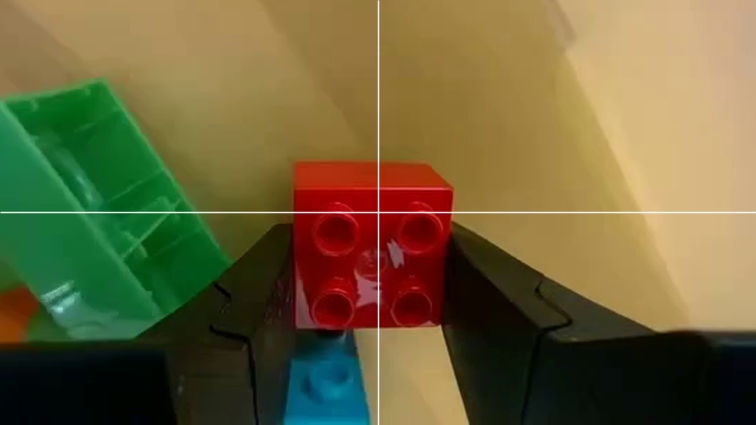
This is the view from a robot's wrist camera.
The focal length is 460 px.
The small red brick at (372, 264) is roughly 3 cm across.
